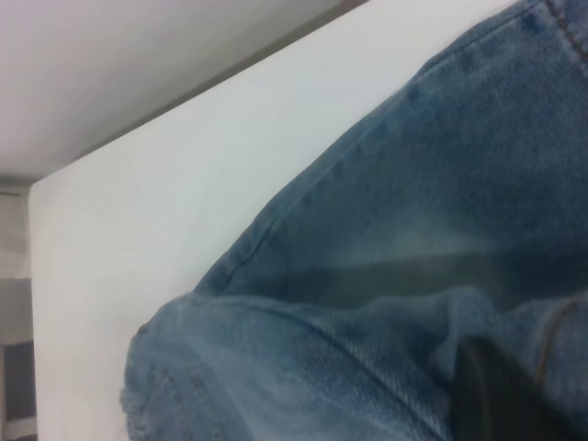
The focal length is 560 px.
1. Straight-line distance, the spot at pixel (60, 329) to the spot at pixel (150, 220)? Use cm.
28.4 cm
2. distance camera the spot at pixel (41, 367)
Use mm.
776 mm
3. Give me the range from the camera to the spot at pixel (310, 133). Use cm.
35.6 cm
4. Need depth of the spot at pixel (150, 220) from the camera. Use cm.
52.5 cm
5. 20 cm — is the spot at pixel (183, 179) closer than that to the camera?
no
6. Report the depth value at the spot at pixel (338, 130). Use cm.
33.8 cm
